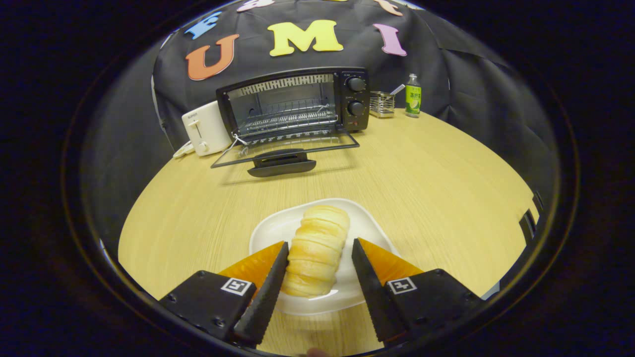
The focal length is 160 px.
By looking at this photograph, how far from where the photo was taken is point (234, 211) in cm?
20.3

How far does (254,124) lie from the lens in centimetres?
38.2

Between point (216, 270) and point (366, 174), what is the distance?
263mm

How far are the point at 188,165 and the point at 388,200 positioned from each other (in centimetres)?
53.1

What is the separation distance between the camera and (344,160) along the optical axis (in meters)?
0.282

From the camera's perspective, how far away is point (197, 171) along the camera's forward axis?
31.5cm

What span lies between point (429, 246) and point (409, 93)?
22.66 inches

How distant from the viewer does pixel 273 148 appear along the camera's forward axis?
0.340m

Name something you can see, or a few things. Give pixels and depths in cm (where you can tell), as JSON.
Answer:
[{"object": "white plate", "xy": [278, 228], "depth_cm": 17.6}, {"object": "wire rack", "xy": [288, 119]}, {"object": "black toaster oven", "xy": [297, 101], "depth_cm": 47.7}, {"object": "green-labelled bottle", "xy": [412, 96], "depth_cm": 42.7}, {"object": "white pop-up toaster", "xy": [203, 128], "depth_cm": 29.8}, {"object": "small wire basket", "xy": [382, 103]}]

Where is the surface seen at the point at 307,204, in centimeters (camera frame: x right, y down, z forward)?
(-1.8, 3.3, 19.5)

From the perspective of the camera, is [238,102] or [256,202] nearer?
[256,202]

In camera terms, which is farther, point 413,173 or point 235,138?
point 235,138

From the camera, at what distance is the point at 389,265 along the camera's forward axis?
0.295 ft

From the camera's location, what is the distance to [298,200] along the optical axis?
21.5cm

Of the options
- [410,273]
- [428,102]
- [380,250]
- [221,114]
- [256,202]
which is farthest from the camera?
[428,102]

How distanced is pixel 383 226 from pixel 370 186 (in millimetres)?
75

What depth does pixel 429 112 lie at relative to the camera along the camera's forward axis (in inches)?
27.98

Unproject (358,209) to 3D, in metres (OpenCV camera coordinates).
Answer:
(0.044, 0.039, 0.185)
